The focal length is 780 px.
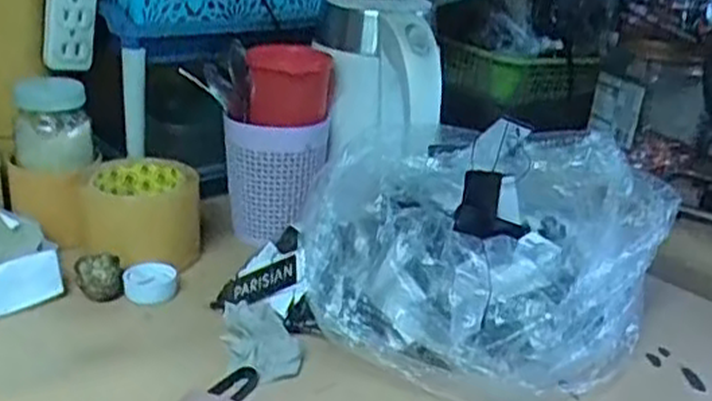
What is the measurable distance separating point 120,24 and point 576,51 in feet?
2.198

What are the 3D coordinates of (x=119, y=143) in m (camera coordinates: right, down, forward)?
(-0.233, -0.056, 0.760)

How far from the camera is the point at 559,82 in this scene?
1103 millimetres

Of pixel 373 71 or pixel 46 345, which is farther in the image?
pixel 373 71

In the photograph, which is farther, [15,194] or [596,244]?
[15,194]

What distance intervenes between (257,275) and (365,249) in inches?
3.77

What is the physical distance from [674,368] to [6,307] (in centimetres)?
50.3

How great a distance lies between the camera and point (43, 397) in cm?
50.6

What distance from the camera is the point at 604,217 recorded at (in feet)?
1.978

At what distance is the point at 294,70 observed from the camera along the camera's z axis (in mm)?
677

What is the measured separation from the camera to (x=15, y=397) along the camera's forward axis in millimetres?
503

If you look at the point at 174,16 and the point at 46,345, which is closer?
the point at 46,345

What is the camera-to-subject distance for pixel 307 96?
0.697 metres

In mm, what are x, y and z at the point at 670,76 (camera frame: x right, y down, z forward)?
(419, -165, 1054)

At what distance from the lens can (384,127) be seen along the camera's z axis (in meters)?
0.670

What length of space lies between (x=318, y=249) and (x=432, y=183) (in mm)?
129

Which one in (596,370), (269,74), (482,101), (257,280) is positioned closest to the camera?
(596,370)

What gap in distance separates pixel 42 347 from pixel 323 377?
205mm

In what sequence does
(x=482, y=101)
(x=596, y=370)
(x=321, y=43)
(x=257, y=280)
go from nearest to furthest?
(x=596, y=370) → (x=257, y=280) → (x=321, y=43) → (x=482, y=101)

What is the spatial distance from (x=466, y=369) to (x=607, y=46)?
706 millimetres

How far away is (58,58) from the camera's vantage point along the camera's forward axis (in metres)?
0.715

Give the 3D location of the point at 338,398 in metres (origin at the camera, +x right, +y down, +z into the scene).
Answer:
(-0.012, 0.136, 0.527)

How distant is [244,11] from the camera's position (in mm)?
779
